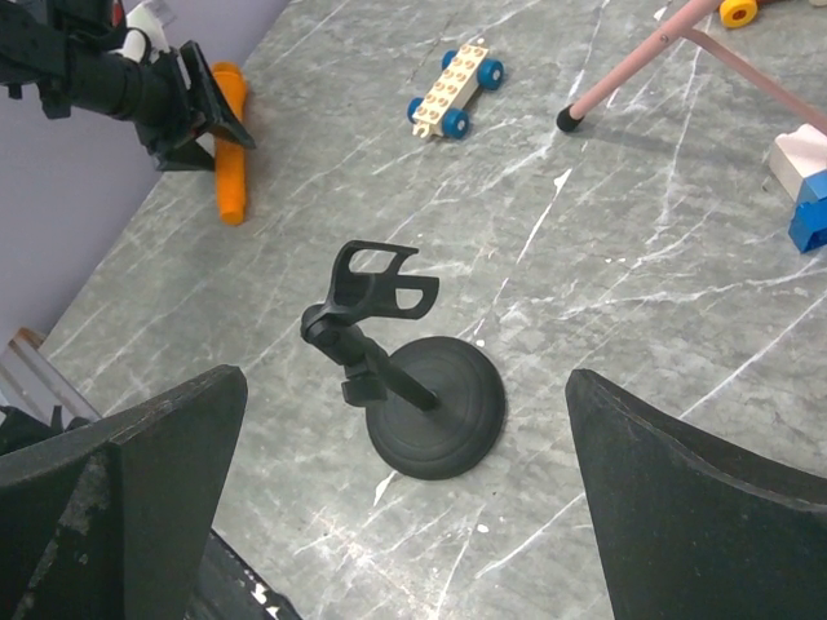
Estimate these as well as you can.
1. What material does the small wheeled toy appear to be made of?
The small wheeled toy appears to be made of plastic.
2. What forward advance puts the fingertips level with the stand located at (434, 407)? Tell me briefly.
The stand located at (434, 407): 14 centimetres.
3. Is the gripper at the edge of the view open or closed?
Open
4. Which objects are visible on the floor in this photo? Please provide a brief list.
Black stand, wheeled toy base, orange rod-shaped object, toy blocks, pink legs of a structure
